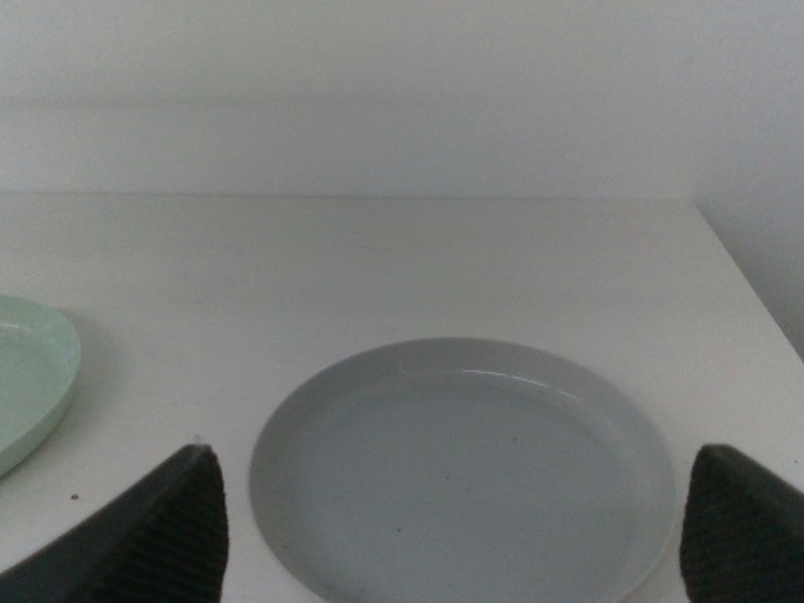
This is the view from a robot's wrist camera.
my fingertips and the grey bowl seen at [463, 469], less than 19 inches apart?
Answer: yes
